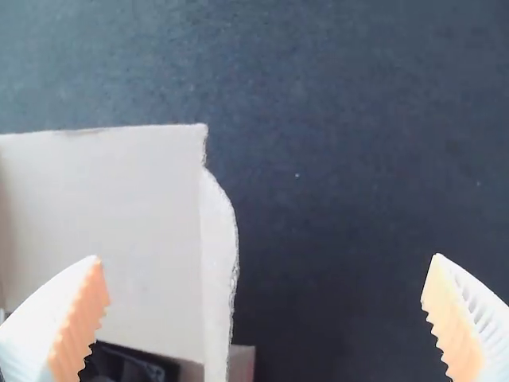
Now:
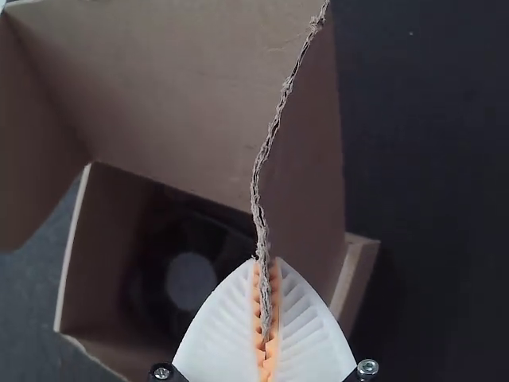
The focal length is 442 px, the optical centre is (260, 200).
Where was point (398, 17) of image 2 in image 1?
[283, 158]
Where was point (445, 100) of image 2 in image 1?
[328, 243]
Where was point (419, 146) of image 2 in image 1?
[301, 289]
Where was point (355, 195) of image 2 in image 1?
[243, 336]
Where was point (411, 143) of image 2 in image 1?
[294, 288]
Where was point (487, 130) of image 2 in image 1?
[370, 268]
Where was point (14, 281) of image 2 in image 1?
out of view
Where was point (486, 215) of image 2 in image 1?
[368, 345]
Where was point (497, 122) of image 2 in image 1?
[380, 259]
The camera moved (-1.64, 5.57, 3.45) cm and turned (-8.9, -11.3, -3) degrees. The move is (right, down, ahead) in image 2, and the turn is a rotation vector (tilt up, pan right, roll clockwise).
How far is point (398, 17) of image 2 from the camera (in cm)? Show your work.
Match in image 1: (283, 158)
Lens distortion: too large to triangulate
Depth ≈ 28.5 cm
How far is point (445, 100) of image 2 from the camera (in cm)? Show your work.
Match in image 1: (328, 243)
Lens distortion: too large to triangulate
Depth ≈ 26.7 cm
